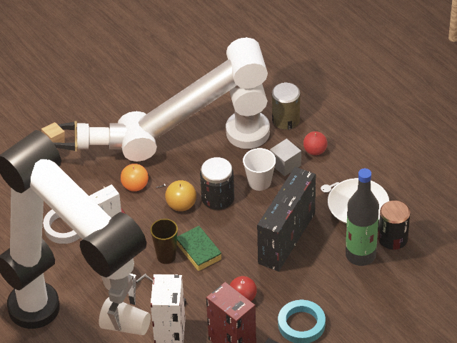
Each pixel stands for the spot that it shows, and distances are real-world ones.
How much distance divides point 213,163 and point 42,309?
0.57m

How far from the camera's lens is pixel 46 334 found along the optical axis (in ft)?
13.16

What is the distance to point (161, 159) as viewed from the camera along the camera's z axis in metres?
4.38

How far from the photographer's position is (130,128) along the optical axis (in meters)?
4.28

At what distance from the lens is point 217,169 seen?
4194 millimetres

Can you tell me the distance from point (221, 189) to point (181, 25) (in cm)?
70.1

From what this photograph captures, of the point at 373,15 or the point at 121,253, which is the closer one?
the point at 121,253

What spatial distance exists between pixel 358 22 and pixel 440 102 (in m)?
0.38

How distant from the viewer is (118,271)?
11.475 feet

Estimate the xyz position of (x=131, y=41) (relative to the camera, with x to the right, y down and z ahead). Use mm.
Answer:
(-270, -362, 4677)

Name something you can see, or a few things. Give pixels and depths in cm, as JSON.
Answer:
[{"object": "cube", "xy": [54, 133], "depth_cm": 427.0}, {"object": "block", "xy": [286, 156], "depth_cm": 429.6}]

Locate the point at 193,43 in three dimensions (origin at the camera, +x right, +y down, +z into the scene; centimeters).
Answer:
(-9.7, -35.7, 466.6)

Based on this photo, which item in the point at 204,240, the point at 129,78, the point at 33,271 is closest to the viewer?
the point at 33,271

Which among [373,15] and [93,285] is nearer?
[93,285]

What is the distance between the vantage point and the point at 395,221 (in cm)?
407.5

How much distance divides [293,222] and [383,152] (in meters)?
0.41

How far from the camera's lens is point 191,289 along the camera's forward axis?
4091 millimetres

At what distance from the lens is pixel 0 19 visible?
4751mm
